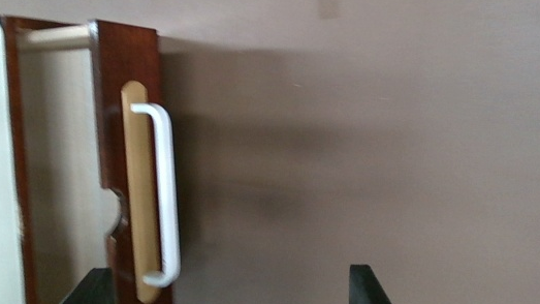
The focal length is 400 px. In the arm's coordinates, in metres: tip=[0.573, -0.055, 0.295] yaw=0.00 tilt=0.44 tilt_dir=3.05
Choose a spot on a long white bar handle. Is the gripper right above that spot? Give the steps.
Long white bar handle: at (163, 193)
Spot straight below the gripper: (360, 140)
Gap right in the image ≈ -0.154 m
Gap up in the image ≈ -0.038 m
Image right, in the arm's axes = (cos(yaw), sin(yaw)) = (cos(0.00), sin(0.00)) = (1.000, 0.000)
Image up, in the arm's axes = (-sin(yaw), cos(yaw)) = (0.000, 1.000)
Move = gap right × image right + gap up × image up = -0.154 × (1.000, 0.000) + (-0.038) × (0.000, 1.000) = (-0.154, -0.038) m
Target = tip + move = (0.573, -0.055) + (-0.154, -0.038) = (0.419, -0.093) m
Length of the move = √((-0.154)² + (-0.038)²) = 0.159 m
Lined up (within 0.02 m)? 0.159 ≥ 0.02, so no
